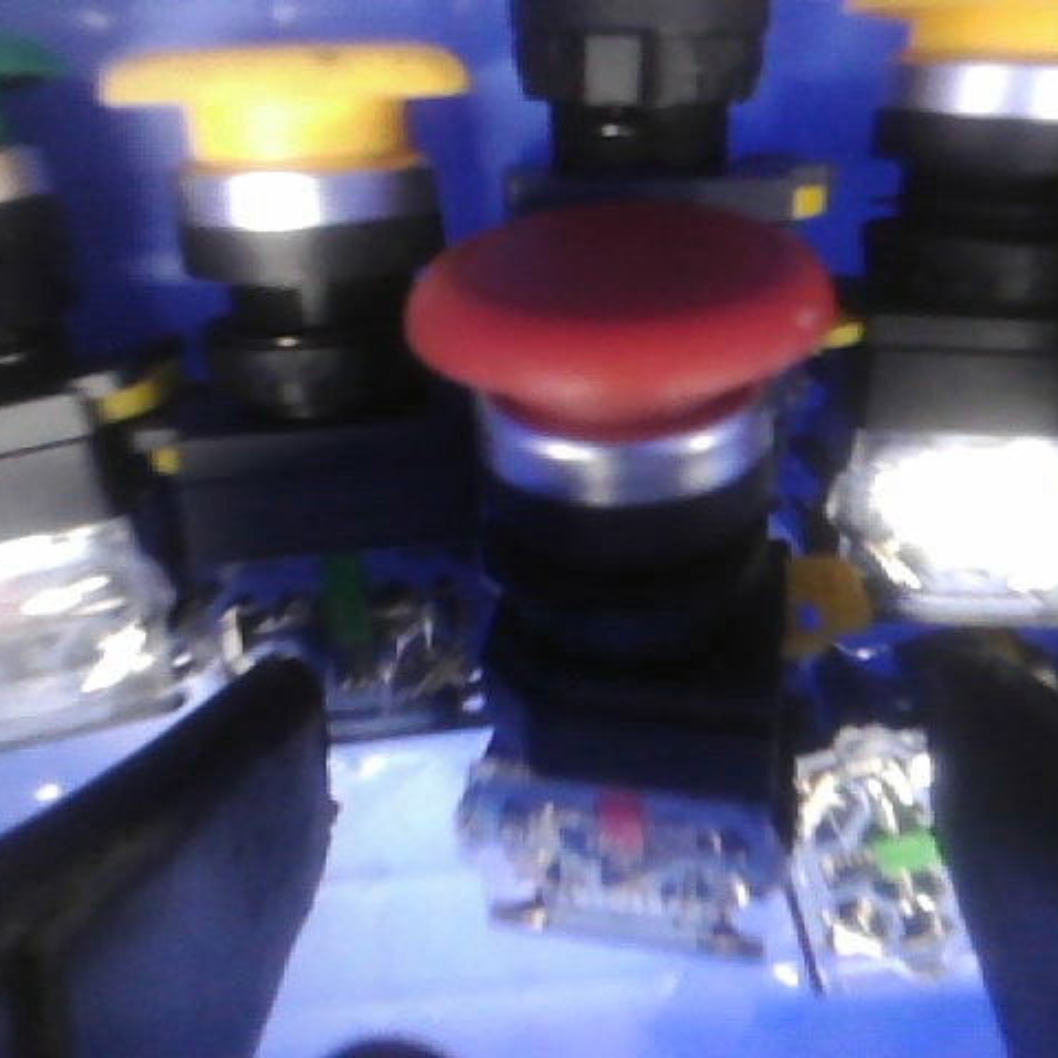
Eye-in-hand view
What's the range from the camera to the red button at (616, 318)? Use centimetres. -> 8.5 cm
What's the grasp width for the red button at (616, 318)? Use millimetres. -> 35 mm
